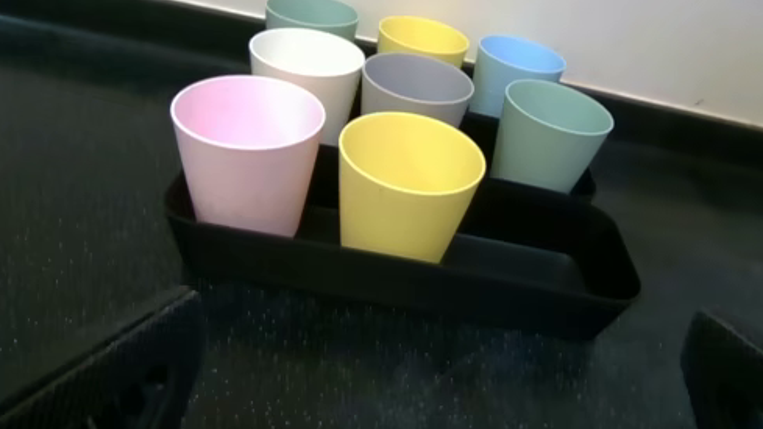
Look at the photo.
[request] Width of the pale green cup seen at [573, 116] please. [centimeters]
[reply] 6.5 cm
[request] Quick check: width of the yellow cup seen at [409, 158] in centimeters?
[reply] 6.5 cm
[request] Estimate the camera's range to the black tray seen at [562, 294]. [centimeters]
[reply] 26.4 cm
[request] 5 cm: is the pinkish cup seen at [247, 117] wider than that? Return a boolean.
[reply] true
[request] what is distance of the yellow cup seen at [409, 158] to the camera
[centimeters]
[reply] 29.2 cm
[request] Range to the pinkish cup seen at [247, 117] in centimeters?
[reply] 28.1 cm
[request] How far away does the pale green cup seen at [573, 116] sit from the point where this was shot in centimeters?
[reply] 37.0 cm
